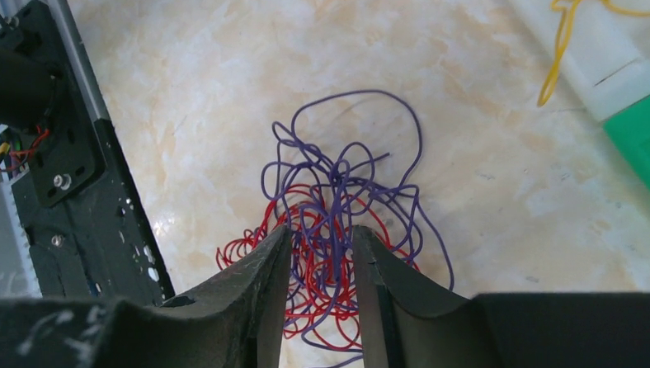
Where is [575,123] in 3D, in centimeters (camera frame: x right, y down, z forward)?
(13.8, -3.3, 19.1)

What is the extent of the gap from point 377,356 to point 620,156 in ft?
0.61

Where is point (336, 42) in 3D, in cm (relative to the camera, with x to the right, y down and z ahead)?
(0.8, -9.8, 24.5)

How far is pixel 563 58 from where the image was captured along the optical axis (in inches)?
6.62

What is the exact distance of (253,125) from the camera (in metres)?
0.26

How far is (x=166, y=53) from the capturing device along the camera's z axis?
296 mm

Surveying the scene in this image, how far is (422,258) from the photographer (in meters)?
0.21

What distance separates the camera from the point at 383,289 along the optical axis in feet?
0.27

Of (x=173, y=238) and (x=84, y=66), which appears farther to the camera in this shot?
(x=84, y=66)

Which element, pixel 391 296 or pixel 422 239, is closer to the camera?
pixel 391 296

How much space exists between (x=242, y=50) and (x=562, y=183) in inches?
9.10

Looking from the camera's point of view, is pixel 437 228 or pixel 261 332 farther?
pixel 437 228

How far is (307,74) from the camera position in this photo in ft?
0.82

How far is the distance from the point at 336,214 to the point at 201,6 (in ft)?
0.68

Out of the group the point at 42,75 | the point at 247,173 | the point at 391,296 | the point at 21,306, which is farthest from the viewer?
the point at 42,75

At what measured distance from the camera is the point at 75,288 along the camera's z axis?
0.961 ft

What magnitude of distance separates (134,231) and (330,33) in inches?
8.43

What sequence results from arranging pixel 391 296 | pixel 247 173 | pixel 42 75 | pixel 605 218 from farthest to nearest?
pixel 42 75 → pixel 247 173 → pixel 605 218 → pixel 391 296

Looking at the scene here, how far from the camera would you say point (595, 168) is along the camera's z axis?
0.19 m

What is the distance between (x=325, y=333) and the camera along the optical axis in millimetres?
227

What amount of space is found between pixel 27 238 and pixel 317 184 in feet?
0.89

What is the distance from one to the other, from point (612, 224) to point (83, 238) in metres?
0.37

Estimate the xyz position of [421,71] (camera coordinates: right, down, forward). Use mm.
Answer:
(61, -71, 223)
